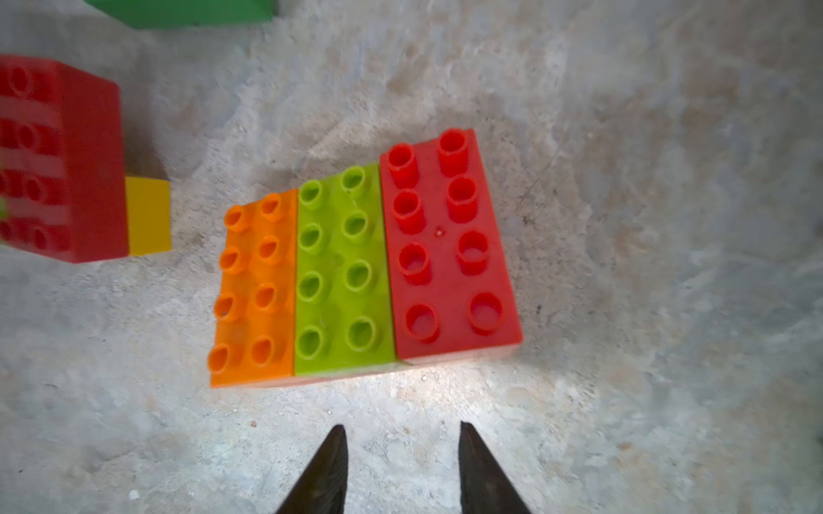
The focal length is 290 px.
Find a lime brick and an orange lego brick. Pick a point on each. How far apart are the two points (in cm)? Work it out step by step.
Lime brick: at (344, 327), depth ≈ 8.3 cm
Orange lego brick: at (253, 352), depth ≈ 8.8 cm
Difference across the image ≈ 3.0 cm
Depth difference = 8.8 - 8.3 = 0.5 cm
Straight-line distance = √(difference across the image² + depth difference²) = √(3.0² + 0.5²) = 3.0 cm
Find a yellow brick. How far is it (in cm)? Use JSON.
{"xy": [147, 191], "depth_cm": 13.0}
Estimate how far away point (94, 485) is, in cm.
19.8
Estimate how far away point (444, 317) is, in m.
0.076
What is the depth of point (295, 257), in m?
0.094
